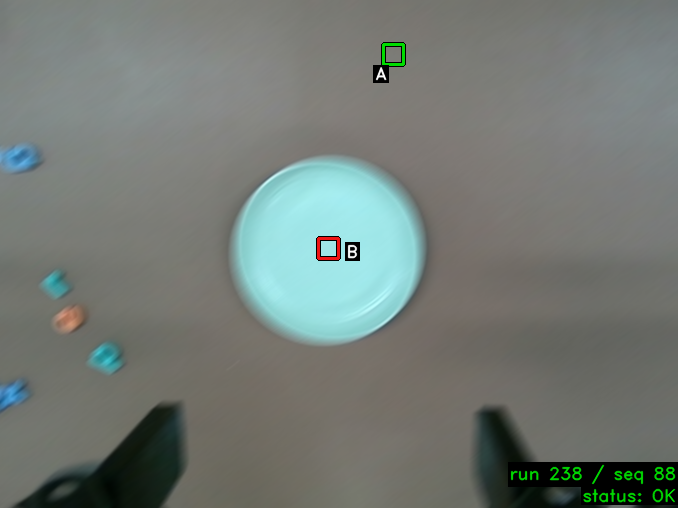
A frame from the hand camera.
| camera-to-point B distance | 21.8 inches |
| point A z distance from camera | 20.1 inches |
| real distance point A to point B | 8.5 inches |
